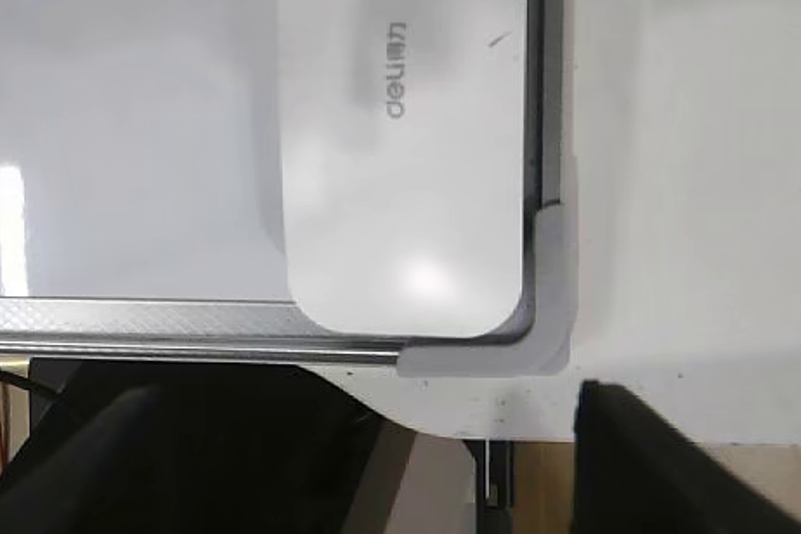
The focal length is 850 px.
How much reach is still needed along the approach axis to get level with the eraser?
10.6 centimeters

How far do I shift left or right to line up with the eraser?
1.2 centimeters right

